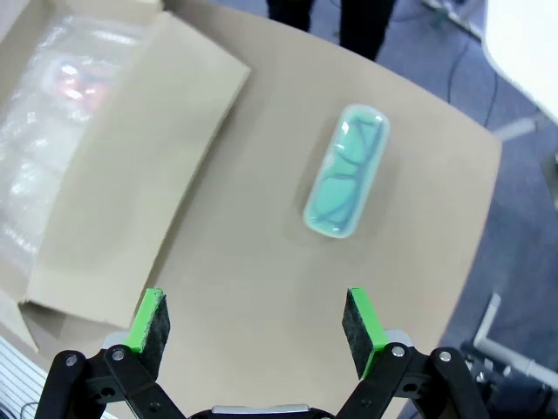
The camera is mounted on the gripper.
Width across the mint green case at [346, 182], please. Answer in m. A rough figure will do.
0.06 m
